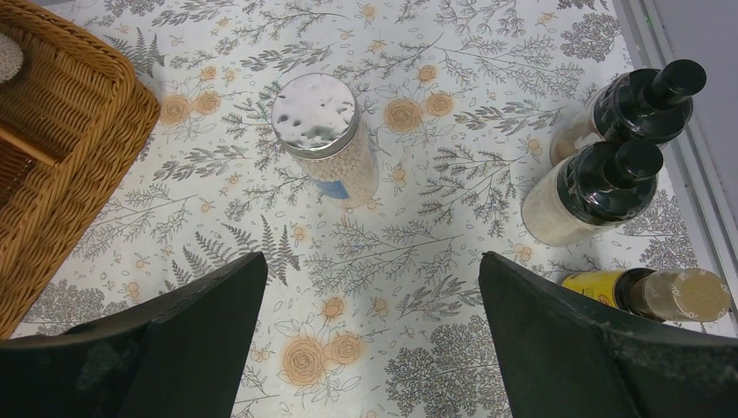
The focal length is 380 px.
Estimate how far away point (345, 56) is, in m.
0.423
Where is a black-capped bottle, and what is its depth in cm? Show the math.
Pixel: (593, 193)
Edges: (574, 155), (614, 228)
Size in the image = sqrt((614 - 574)**2 + (228 - 155)**2) = 83 px
True size ~ 5.9 cm
Depth = focal length * true size / size in the image = 380 * 5.9 / 83 = 27.0 cm
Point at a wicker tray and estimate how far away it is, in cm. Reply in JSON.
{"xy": [77, 104], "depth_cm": 43.4}
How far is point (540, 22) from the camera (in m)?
0.408
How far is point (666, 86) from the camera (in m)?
0.238
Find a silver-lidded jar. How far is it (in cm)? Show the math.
Pixel: (318, 125)
Edges: (292, 156), (364, 126)
Size in the image = sqrt((364 - 292)**2 + (156 - 126)**2) = 78 px
True size ~ 5.2 cm
Depth = focal length * true size / size in the image = 380 * 5.2 / 78 = 25.3 cm
